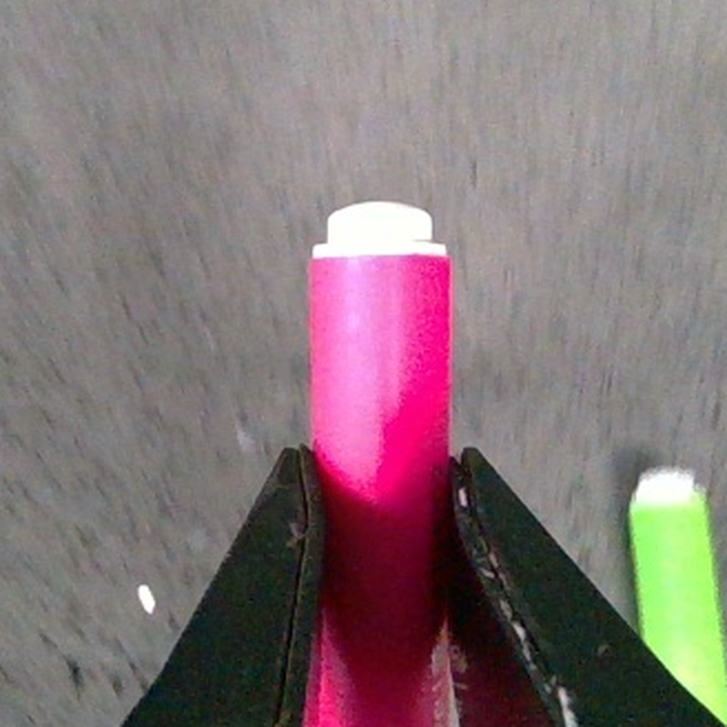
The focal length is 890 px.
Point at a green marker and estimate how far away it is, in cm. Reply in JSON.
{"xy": [672, 546], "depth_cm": 20.7}
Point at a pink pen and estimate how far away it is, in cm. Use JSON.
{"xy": [377, 708], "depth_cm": 8.8}
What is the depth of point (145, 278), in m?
0.23
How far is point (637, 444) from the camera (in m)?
0.23
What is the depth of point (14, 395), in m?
0.22
